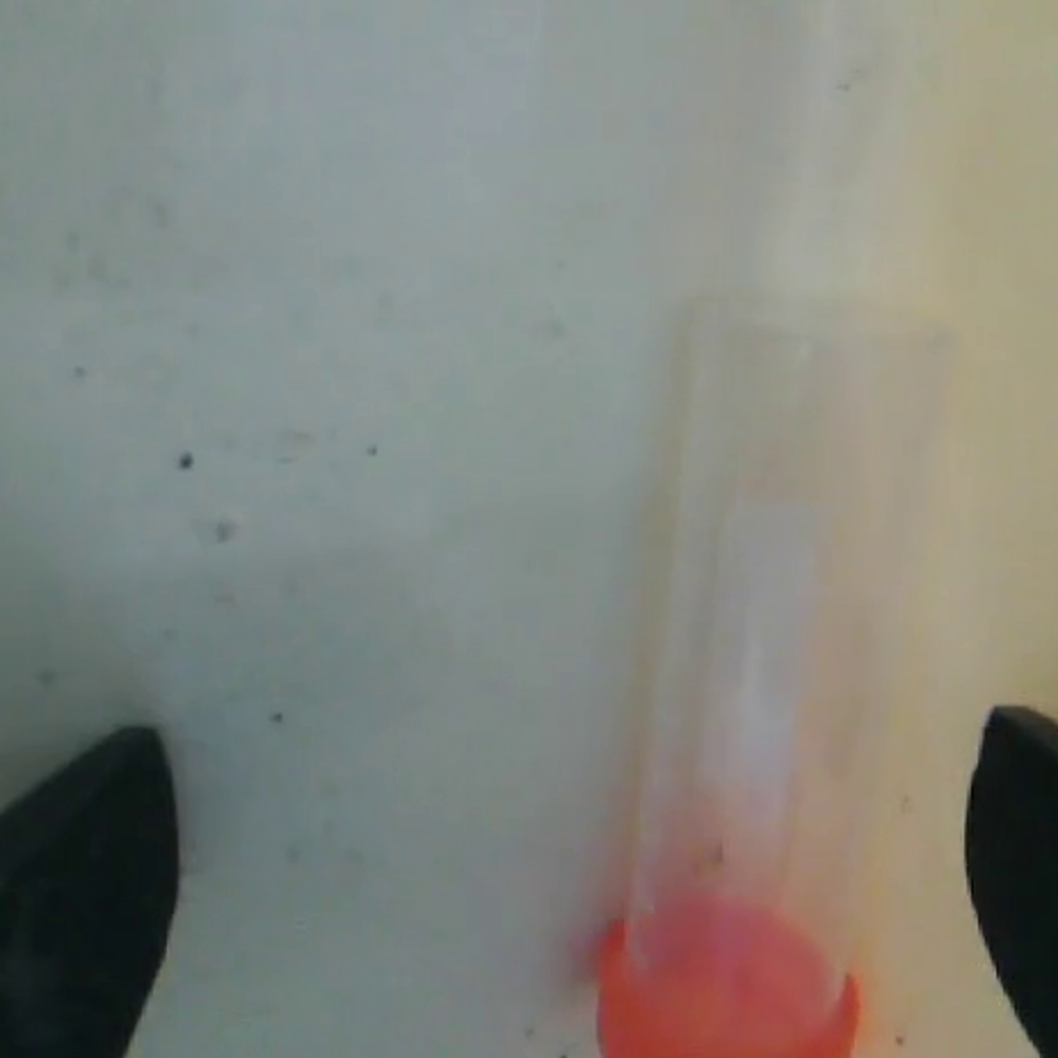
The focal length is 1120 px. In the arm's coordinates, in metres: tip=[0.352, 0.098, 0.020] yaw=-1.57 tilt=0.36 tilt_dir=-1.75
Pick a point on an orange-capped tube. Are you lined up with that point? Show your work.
Orange-capped tube: at (730, 999)
Spot straight below the gripper: (509, 696)
Error right in the picture: about 0.026 m
Error up in the picture: about -0.043 m
Picture right, in the arm's axes = (cos(yaw), sin(yaw)) = (cos(-1.57), sin(-1.57)) = (0.001, -1.000)
Picture up, in the arm's axes = (-sin(yaw), cos(yaw)) = (1.000, 0.001)
Move = error right * picture right + error up * picture up = 0.026 * (0.001, -1.000) + (-0.043) * (1.000, 0.001) = (-0.043, -0.026) m
Goal = tip + move = (0.352, 0.098) + (-0.043, -0.026) = (0.309, 0.072) m
Length of the move = sqrt((-0.043)^2 + (-0.026)^2) = 0.050 m
Lined up (within 0.02 m)? 0.050 >= 0.02, so no
